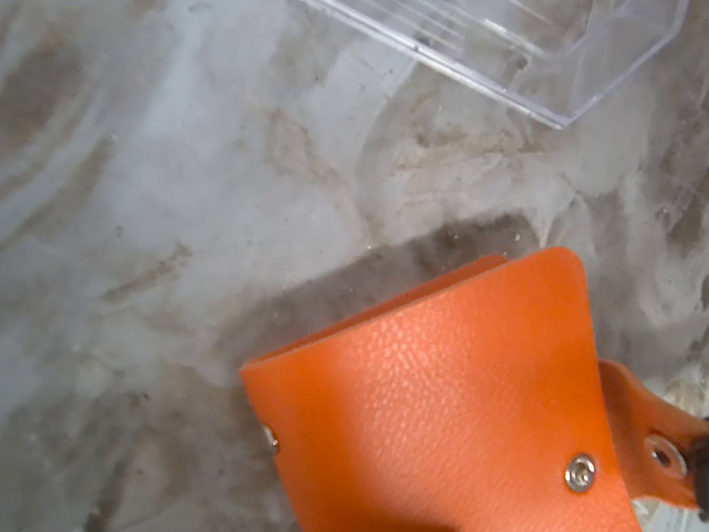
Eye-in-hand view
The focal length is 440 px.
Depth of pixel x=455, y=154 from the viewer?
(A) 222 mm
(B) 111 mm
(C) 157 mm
B
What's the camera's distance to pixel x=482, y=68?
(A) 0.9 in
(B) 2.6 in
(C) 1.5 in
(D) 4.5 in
D
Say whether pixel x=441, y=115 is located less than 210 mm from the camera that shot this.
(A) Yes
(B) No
A
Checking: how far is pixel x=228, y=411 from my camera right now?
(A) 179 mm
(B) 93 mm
B
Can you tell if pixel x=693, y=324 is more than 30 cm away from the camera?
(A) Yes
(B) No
B
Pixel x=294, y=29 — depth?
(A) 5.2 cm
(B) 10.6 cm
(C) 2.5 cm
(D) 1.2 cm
B
